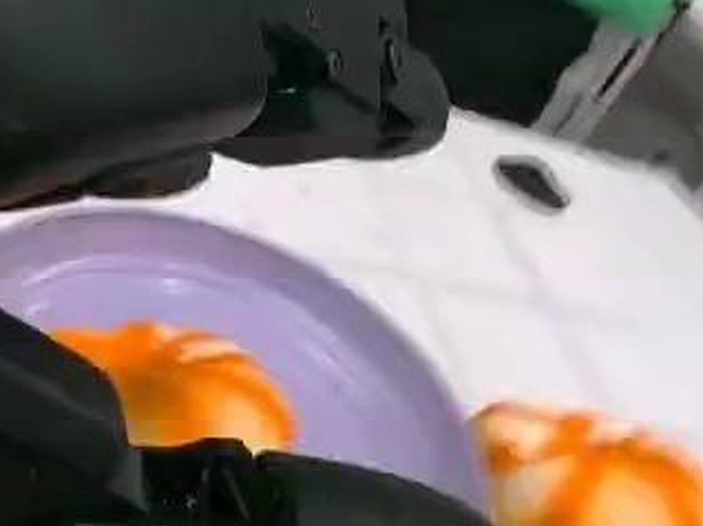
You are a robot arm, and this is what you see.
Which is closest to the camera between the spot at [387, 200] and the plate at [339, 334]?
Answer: plate at [339, 334]
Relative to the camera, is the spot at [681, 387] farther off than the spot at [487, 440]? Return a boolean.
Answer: true
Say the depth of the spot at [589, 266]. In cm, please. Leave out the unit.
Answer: 54.0
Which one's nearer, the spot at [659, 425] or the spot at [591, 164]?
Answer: spot at [659, 425]
